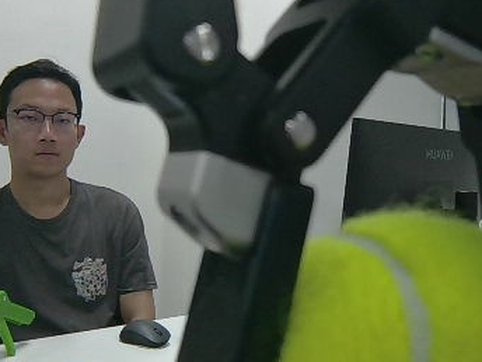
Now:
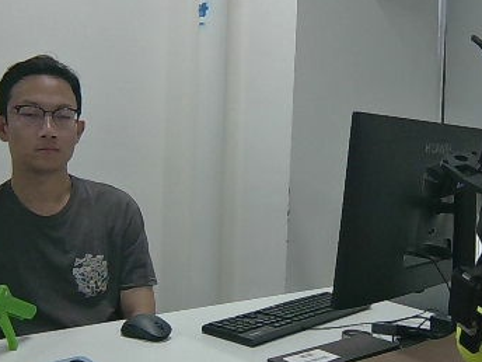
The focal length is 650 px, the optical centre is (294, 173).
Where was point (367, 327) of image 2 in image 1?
hidden
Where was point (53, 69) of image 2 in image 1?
[53, 73]
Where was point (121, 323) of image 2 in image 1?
[119, 329]
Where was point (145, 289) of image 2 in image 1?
[144, 293]
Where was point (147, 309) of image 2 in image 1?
[147, 314]
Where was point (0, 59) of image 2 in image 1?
[1, 63]
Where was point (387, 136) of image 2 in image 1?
[387, 143]
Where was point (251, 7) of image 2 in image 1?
[252, 11]
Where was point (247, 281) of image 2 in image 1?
hidden
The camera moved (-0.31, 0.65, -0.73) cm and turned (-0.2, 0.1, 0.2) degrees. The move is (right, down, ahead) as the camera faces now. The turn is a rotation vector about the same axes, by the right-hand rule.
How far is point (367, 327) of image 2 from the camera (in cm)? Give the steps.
Match in image 1: hidden, so can't triangulate
Depth ≈ 136.4 cm
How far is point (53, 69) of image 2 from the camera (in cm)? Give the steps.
Match in image 1: (53, 73)
Lens distortion: small
Corrected for the turn = (53, 73) rotated by (0.2, -0.1, -0.2) degrees = (51, 71)
Parallax in x = 51 − 53 = -2 px, too small to triangulate
Depth ≈ 147.0 cm
